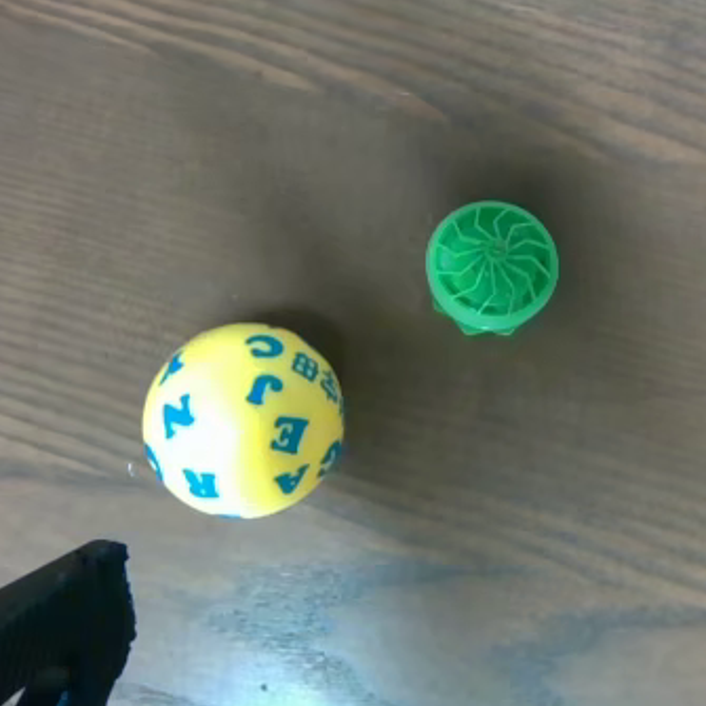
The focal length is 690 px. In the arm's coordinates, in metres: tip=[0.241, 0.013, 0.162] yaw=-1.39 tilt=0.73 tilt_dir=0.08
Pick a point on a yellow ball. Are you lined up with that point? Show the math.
Yellow ball: pixel (243, 409)
Spot straight below the gripper: (403, 547)
Error right in the picture: about -0.051 m
Error up in the picture: about 0.042 m
Picture right, in the arm's axes = (cos(yaw), sin(yaw)) = (cos(-1.39), sin(-1.39)) = (0.180, -0.984)
Picture up, in the arm's axes = (-sin(yaw), cos(yaw)) = (0.984, 0.180)
Move = error right * picture right + error up * picture up = -0.051 * (0.180, -0.984) + 0.042 * (0.984, 0.180) = (0.032, 0.058) m
Target = tip + move = (0.241, 0.013) + (0.032, 0.058) = (0.273, 0.071) m
Length of the move = sqrt(0.032^2 + 0.058^2) = 0.066 m
Lined up (within 0.02 m)? 0.066 >= 0.02, so no
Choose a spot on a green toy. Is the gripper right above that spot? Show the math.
Green toy: pixel (492, 262)
Spot straight below the gripper: (403, 547)
Error right in the picture: about 0.031 m
Error up in the picture: about 0.106 m
Picture right, in the arm's axes = (cos(yaw), sin(yaw)) = (cos(-1.39), sin(-1.39)) = (0.180, -0.984)
Picture up, in the arm's axes = (-sin(yaw), cos(yaw)) = (0.984, 0.180)
Move = error right * picture right + error up * picture up = 0.031 * (0.180, -0.984) + 0.106 * (0.984, 0.180) = (0.110, -0.011) m
Target = tip + move = (0.241, 0.013) + (0.110, -0.011) = (0.351, 0.002) m
Length of the move = sqrt(0.110^2 + (-0.011)^2) = 0.111 m
Lined up (within 0.02 m)? 0.111 >= 0.02, so no
